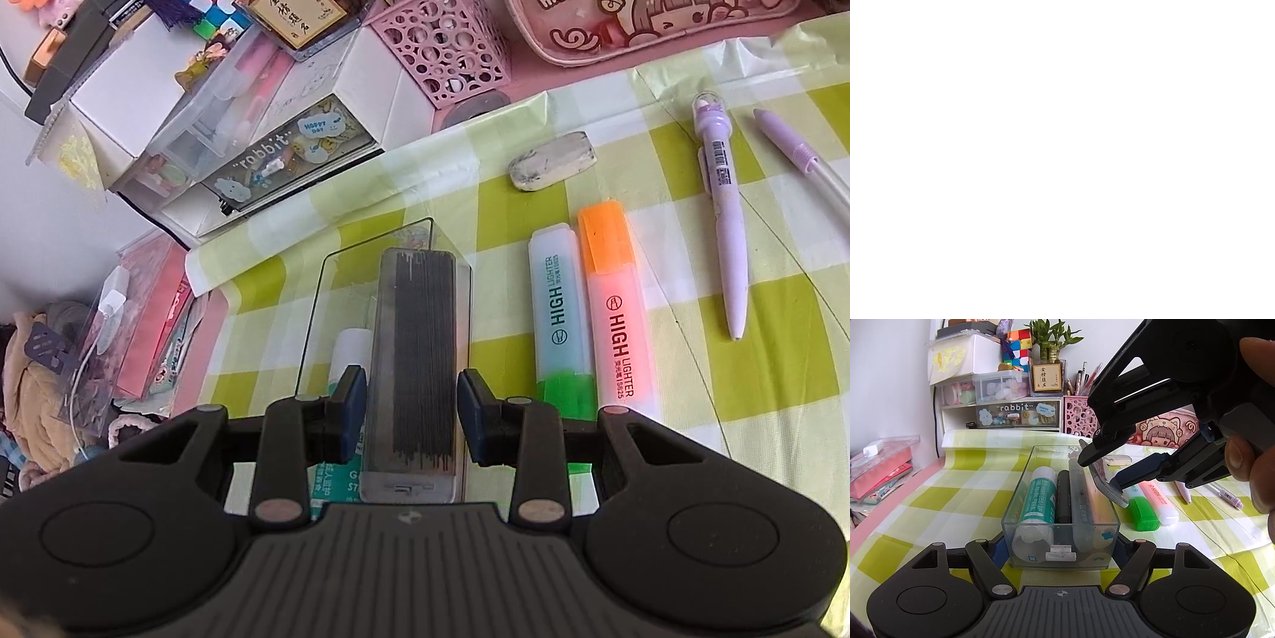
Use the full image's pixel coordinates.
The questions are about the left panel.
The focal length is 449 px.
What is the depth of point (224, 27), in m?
0.301
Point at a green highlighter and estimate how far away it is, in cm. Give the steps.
Position in the image: (558, 313)
Edge pixels: (533, 326), (590, 321)
Size in pixels = sqrt((590 - 533)**2 + (326 - 321)**2) = 57 px
Real size ~ 2.4 cm
Distance = focal length * real size / size in pixels = 449 * 2.4 / 57 = 18.9 cm
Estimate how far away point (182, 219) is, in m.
0.372
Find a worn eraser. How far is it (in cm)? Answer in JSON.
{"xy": [553, 160], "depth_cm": 23.5}
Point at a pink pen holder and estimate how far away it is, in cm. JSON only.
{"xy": [440, 37], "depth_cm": 29.6}
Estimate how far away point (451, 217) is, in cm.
27.3
